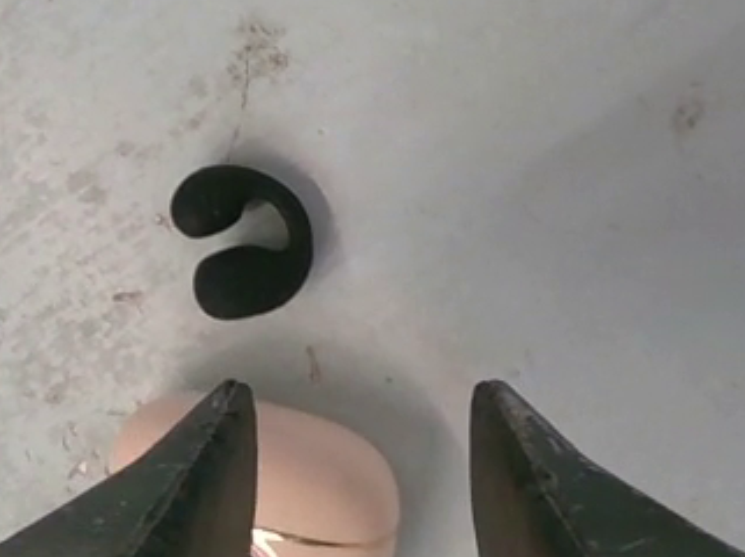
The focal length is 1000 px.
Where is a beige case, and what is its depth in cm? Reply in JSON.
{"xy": [323, 516], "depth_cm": 16.6}
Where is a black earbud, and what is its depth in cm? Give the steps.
Pixel: (249, 279)
Edge pixels: (224, 164), (269, 311)
Size in the image = √((269 − 224)² + (311 − 164)²) = 154 px
Real size ≈ 2.7 cm
Distance from the camera = focal length × real size ÷ size in the image = 1000 × 2.7 ÷ 154 = 17.5 cm
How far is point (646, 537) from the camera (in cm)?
8.7
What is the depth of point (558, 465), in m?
0.107
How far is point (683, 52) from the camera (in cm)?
15.5
